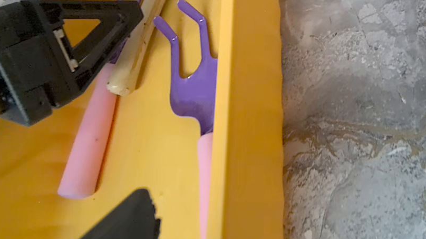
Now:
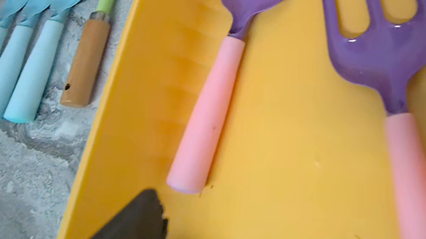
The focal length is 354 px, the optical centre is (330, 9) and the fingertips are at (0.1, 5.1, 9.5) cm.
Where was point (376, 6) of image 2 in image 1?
[206, 47]
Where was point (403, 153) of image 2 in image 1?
[205, 163]
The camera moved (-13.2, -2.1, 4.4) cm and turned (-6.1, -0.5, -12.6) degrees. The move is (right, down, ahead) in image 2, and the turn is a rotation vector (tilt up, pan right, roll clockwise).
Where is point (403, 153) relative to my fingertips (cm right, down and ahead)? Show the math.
Match in image 1: (205, 163)
Lens distortion: small
Corrected for the turn = (205, 163) rotated by (6.1, 0.5, 12.6) degrees = (187, 91)
Disparity in x = 187 - 403 = -216 px
Pixels from centre = 187 - 330 = -143 px
Depth = (focal length * move right - pixels from centre * move ahead) / disparity = (354 * (-13.2) - (-143) * 4.4) / (-216) = (-4672.8 - (-629.2)) / (-216) = -4043.6 / (-216) = 18.7 cm
Right of the camera ≈ 3.8 cm
Down from the camera ≈ 7.1 cm
Offset = (right, down, depth) - fingertips = (3.8, 7.1, 18.7) - (0.1, 5.1, 9.5) = (3.7, 2.0, 9.2) cm
Would the fingertips close on that exact spot? no
